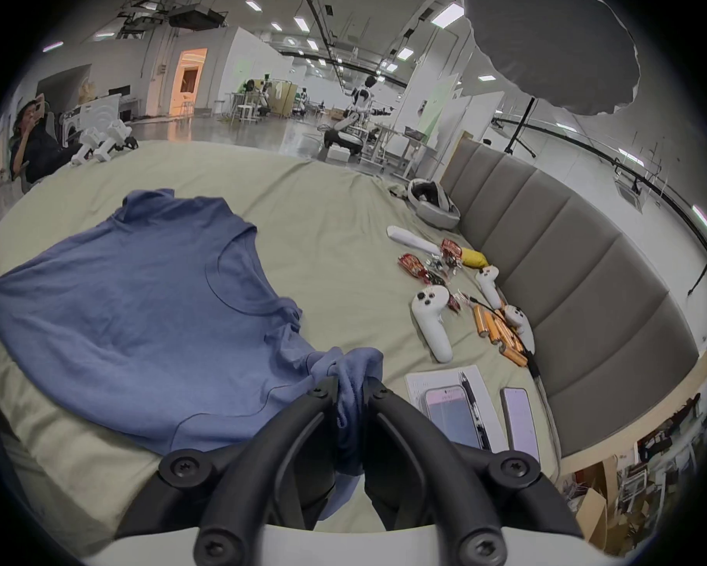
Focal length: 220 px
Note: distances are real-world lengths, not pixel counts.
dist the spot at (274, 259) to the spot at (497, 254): 590 millimeters
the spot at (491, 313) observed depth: 430 millimeters
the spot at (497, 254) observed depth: 555 millimeters
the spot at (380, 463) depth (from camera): 69 millimeters
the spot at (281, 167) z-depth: 670 millimeters
